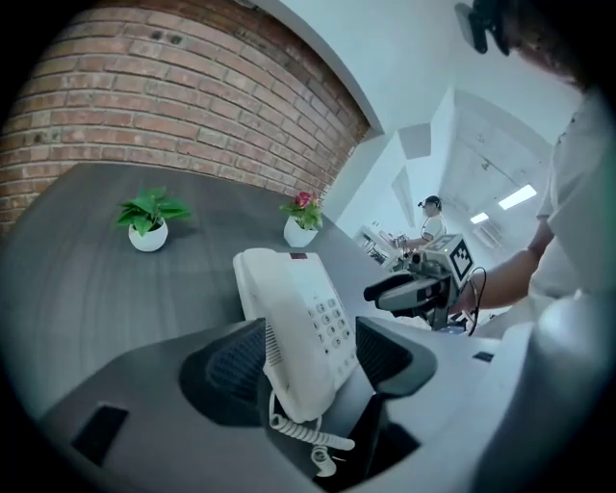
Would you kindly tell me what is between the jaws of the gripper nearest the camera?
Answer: A corded telephone with a push-button keypad is between the jaws.
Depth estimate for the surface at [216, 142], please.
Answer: 42.7 cm
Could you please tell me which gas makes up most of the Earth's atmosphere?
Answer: Nitrogen
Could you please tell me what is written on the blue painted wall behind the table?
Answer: The wall behind the table is actually reddish-brown brick, and no writing can be seen on it.
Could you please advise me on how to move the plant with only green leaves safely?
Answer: Hold it by its white pot and keep it upright, so the leaves aren't crushed and nothing spills.
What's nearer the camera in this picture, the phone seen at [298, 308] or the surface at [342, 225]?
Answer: The phone seen at [298, 308]
